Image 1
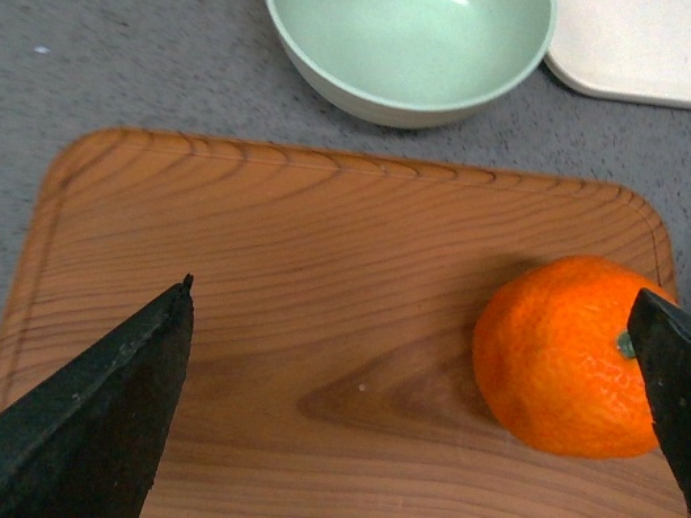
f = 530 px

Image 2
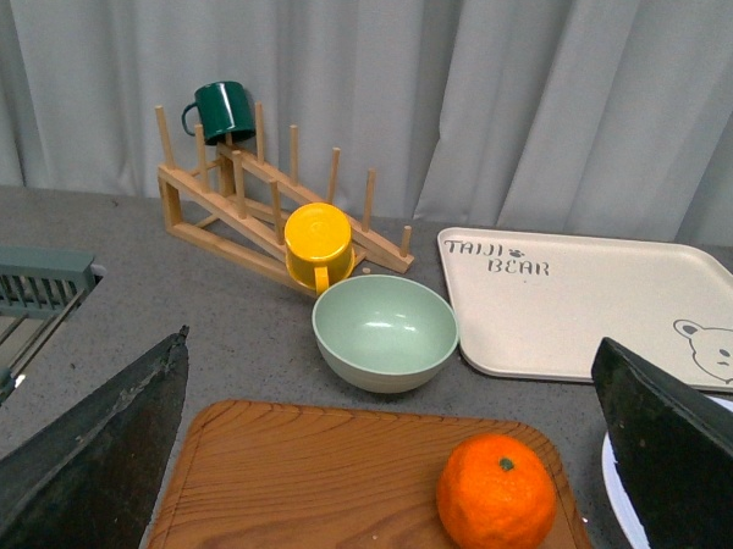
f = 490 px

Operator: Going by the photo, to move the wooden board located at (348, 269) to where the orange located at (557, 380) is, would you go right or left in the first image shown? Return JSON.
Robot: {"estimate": "right"}
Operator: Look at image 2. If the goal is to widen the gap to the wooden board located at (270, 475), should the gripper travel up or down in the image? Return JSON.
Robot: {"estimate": "up"}
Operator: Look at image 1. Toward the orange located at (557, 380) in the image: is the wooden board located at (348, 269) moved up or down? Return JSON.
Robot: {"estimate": "down"}
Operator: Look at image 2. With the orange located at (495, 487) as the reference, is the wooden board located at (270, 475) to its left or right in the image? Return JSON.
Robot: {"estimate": "left"}
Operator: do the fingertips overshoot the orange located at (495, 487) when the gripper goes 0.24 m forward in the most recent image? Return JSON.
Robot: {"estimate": true}
